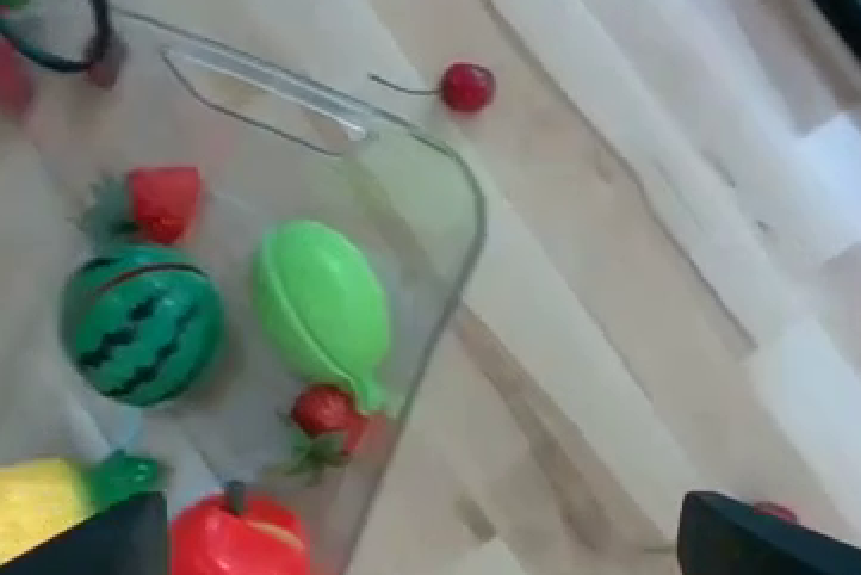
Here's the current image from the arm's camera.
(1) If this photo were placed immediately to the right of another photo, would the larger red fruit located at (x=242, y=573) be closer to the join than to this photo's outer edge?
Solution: yes
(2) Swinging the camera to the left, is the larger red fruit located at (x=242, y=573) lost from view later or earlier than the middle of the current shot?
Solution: later
